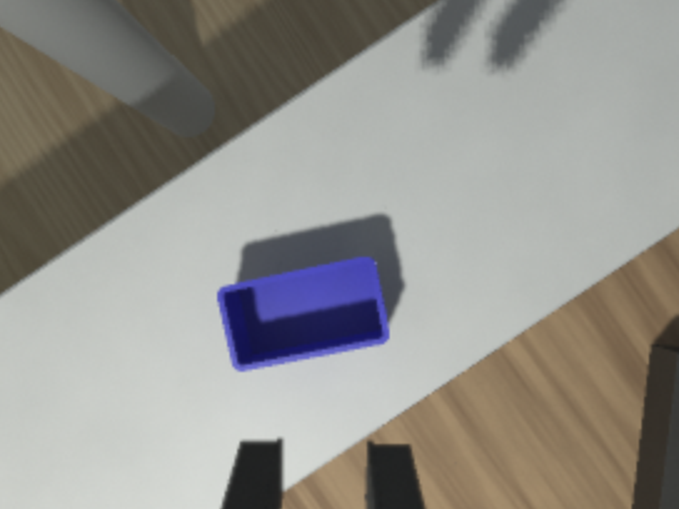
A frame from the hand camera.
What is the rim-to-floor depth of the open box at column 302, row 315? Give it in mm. 31
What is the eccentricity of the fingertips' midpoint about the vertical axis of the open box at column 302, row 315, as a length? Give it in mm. 25
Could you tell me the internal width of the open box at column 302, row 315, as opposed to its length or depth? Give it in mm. 31
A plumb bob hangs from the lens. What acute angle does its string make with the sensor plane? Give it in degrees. 87
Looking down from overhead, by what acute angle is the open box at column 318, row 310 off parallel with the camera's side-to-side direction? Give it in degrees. 12
